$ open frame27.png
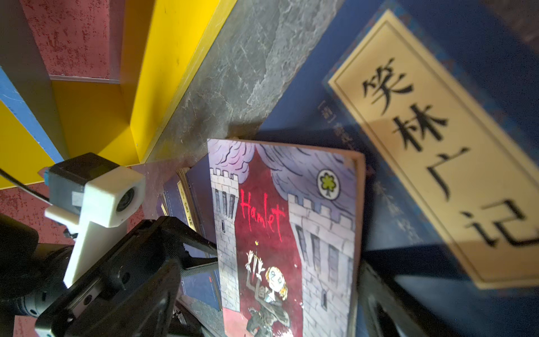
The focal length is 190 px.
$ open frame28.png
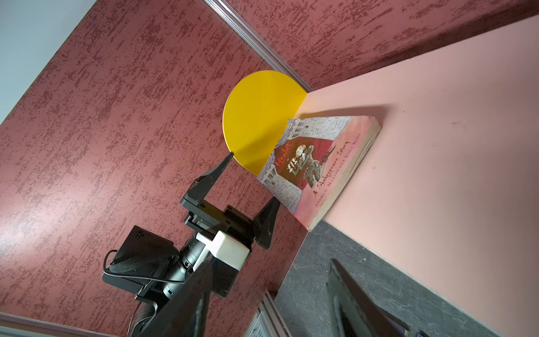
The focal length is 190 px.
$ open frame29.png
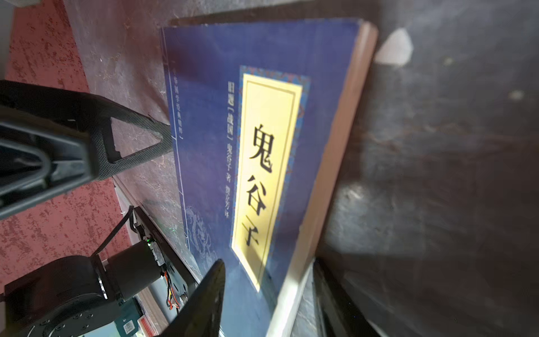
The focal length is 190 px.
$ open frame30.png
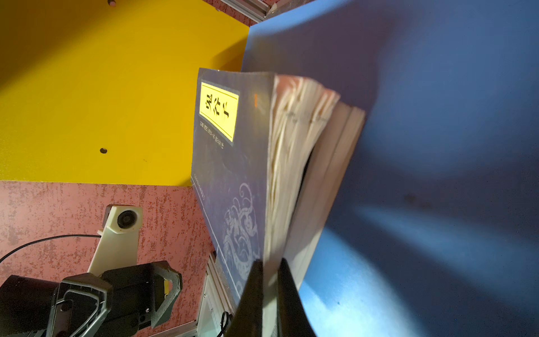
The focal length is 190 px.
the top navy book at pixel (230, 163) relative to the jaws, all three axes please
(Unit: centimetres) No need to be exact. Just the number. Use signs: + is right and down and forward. [-2, -3, +5]
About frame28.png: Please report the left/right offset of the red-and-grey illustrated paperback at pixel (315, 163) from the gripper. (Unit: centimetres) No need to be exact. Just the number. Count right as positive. +7
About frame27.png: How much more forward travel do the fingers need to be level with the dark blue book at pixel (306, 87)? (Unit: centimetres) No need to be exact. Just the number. 4
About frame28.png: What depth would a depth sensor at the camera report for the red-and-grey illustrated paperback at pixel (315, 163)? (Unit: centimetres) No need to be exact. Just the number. 25
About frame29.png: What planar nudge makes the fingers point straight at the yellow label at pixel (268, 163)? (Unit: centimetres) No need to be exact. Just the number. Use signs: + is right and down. [+0, -5]
